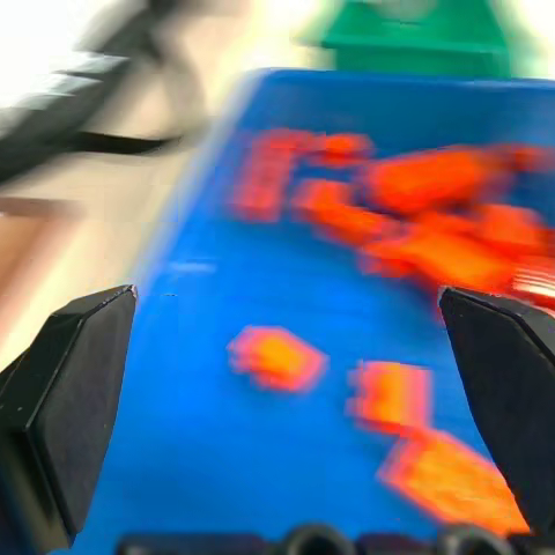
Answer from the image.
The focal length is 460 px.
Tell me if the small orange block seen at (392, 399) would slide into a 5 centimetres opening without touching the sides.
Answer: Yep
